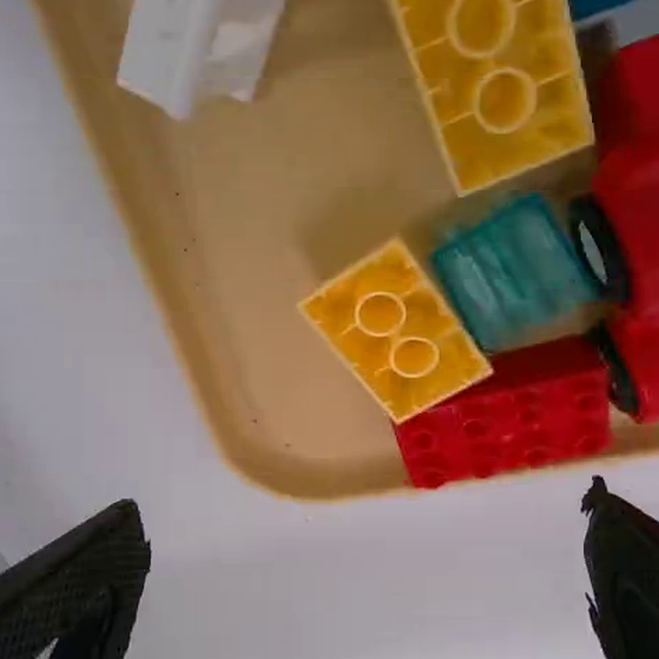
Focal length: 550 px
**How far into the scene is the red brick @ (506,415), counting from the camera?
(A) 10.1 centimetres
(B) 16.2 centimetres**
B

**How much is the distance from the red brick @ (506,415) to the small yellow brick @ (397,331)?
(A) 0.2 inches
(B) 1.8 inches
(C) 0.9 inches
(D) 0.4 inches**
B

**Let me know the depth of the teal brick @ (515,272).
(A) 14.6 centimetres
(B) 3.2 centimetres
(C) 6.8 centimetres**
A

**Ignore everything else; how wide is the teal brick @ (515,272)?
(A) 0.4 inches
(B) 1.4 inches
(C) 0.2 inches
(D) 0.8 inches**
B

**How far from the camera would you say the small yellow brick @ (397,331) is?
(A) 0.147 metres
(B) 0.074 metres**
A

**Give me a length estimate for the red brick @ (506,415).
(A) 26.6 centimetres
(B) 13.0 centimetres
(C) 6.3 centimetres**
C

